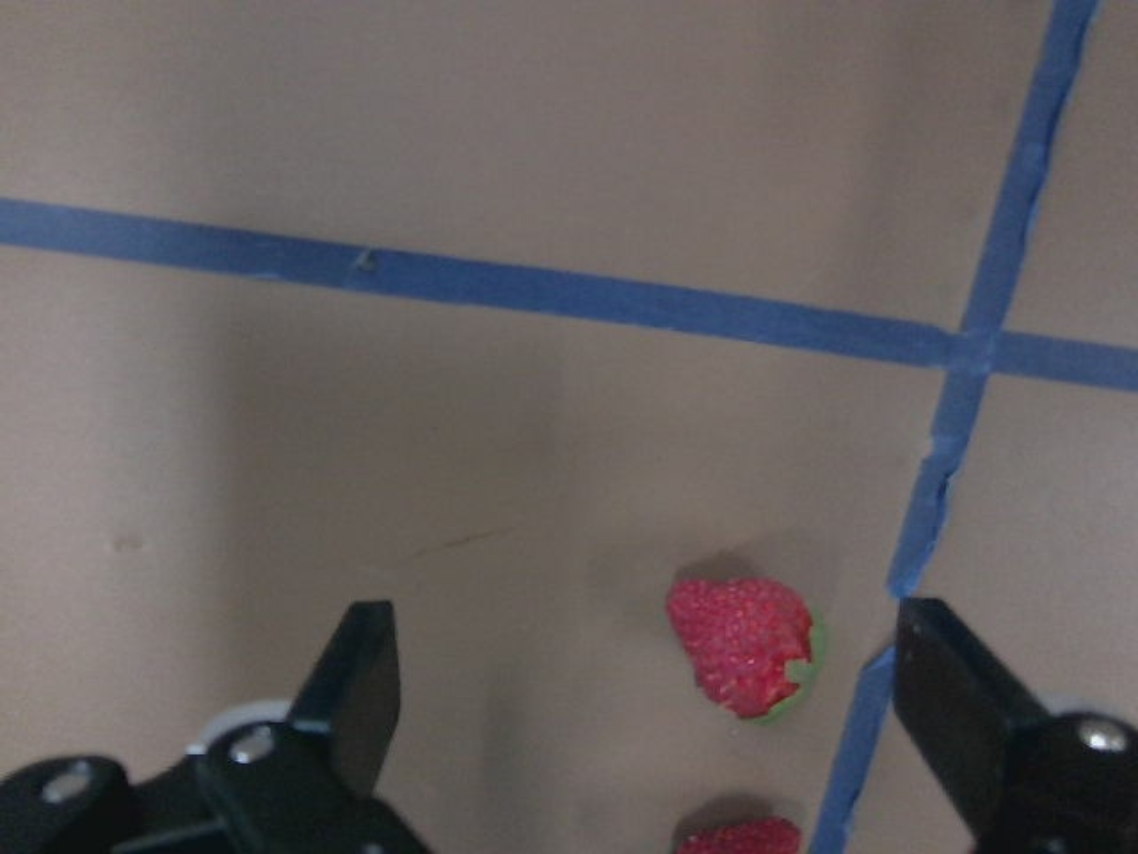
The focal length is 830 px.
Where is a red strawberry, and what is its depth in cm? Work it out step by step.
Position in the image: (740, 627)
Edge pixels: (738, 580), (742, 716)
Size in the image = √((742 - 738)² + (716 - 580)²) = 136 px
Real size ≈ 2.9 cm
Depth = focal length · real size / size in the image = 830 · 2.9 / 136 = 17.7 cm
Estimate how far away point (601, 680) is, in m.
0.210
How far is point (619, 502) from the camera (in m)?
0.197
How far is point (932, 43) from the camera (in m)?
0.171
